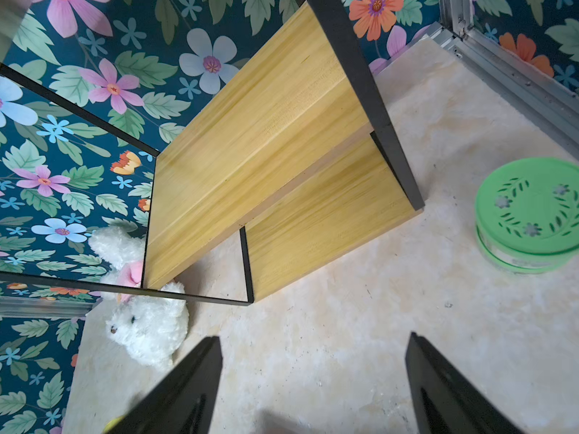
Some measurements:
From the lens, the spot at pixel x=507, y=369 is about 0.20 metres away.
Seen from the camera, the spot at pixel x=223, y=113 lies at a depth of 0.30 metres.
The z-distance from the camera to the spot at pixel x=434, y=307 is 0.25 metres.
